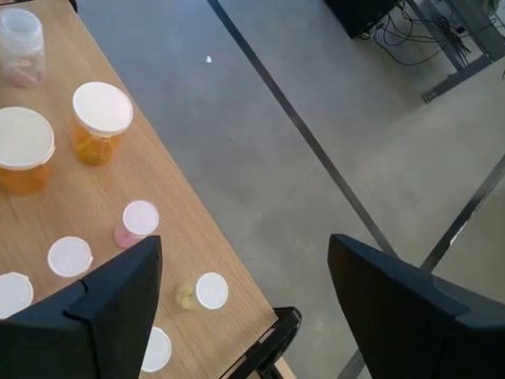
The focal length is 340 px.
**Where does the small medicine bottle at pixel <18, 24> sit relative to the end effector, in its frame, along all three axes? Tell me briefly.**
17.2 cm left, 8.6 cm up and 20.4 cm forward in the hand's frame.

